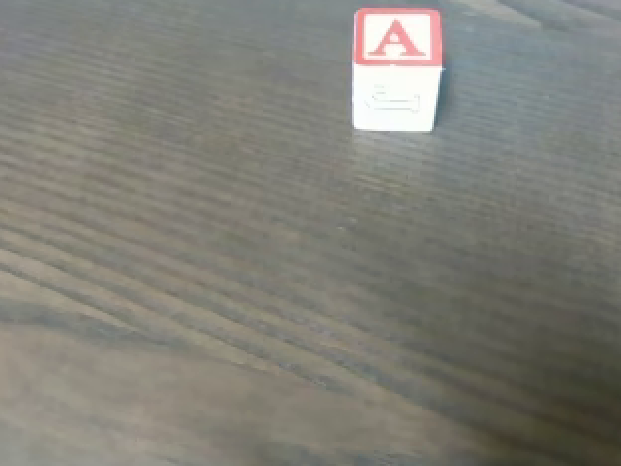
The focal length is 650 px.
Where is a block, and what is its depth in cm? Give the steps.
Position in the image: (395, 32)
Edge pixels: (397, 8), (397, 130)
Size in the image = 130 - 8 = 122 px
Real size ≈ 4.1 cm
Distance from the camera = focal length × real size / size in the image = 650 × 4.1 / 122 = 21.8 cm
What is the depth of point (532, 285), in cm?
21.0
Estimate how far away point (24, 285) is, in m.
0.214
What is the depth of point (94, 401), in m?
0.195
